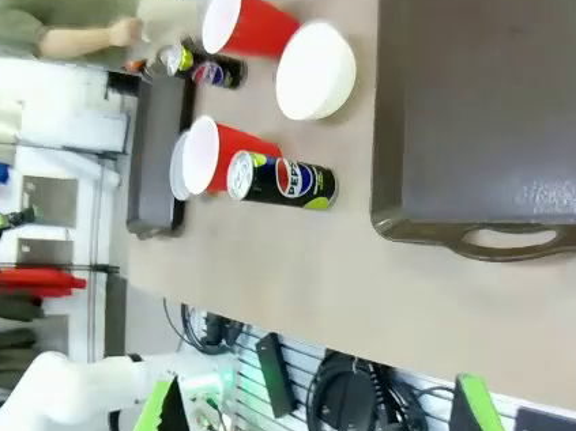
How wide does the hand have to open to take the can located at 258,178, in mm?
49 millimetres.
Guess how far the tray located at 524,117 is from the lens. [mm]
371 millimetres.
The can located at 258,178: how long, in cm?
12.4 centimetres.
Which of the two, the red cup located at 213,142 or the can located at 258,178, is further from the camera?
The red cup.
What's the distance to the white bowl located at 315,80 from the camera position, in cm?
51.9 centimetres.
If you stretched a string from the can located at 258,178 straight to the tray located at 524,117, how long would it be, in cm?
26.1 centimetres.
